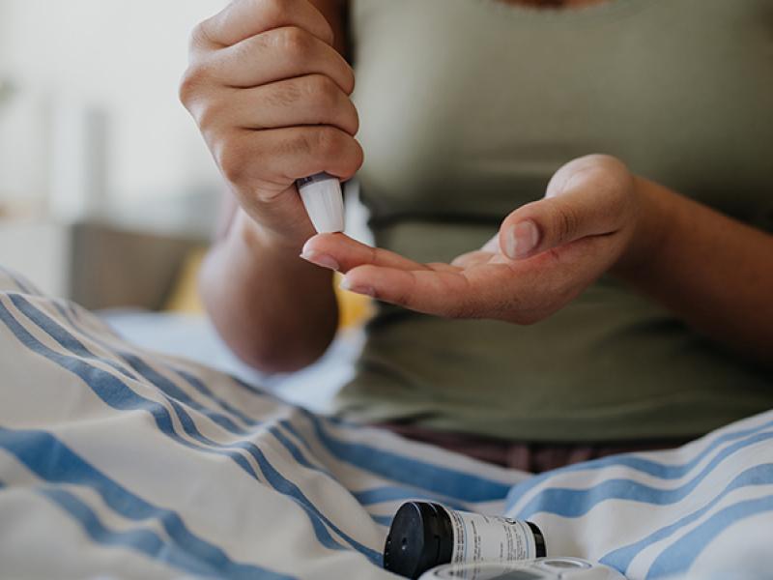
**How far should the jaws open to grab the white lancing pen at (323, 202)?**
The estimated width of the white lancing pen at (323, 202) is 1.9 cm.

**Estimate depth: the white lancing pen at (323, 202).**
From the lens, the white lancing pen at (323, 202) is about 64.5 cm away.

